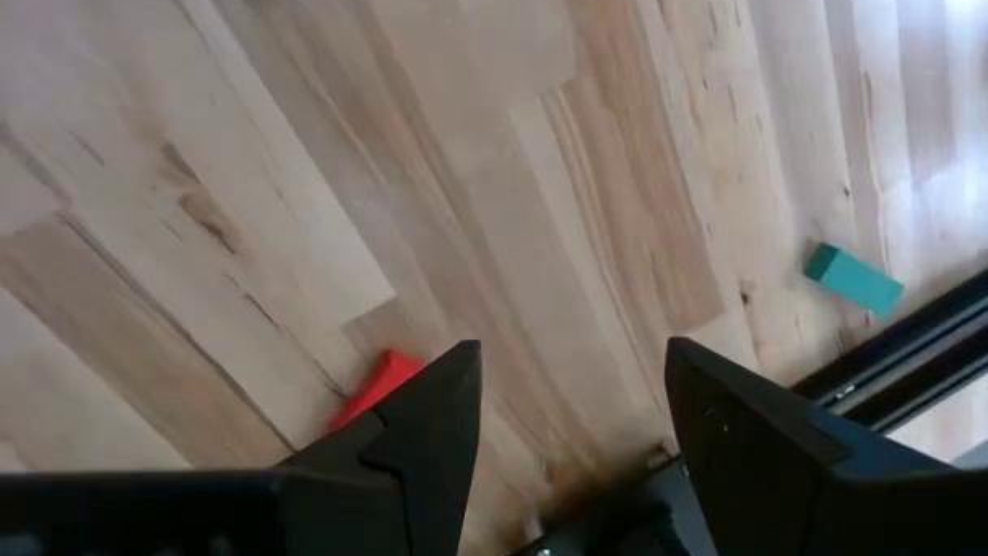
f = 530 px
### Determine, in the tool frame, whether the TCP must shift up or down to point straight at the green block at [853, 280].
down

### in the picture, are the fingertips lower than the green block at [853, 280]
yes

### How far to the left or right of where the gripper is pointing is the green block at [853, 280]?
20.2 cm right

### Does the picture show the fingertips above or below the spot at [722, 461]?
above

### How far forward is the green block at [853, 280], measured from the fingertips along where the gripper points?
22.4 cm

